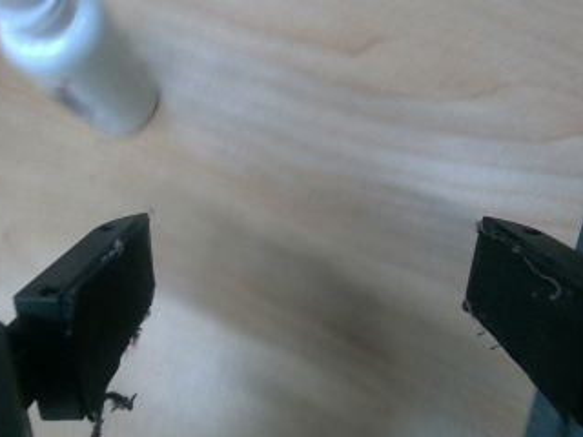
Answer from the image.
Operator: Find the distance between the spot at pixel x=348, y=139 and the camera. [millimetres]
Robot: 156 mm
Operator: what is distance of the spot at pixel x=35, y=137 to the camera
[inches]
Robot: 6.0 in
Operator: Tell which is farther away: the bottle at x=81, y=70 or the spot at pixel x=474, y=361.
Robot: the spot at pixel x=474, y=361
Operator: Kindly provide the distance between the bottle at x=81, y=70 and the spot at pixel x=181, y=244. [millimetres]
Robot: 67 mm
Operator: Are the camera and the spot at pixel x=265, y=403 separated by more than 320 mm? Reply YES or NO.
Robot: NO
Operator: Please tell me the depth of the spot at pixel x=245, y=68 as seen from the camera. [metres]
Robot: 0.160 m
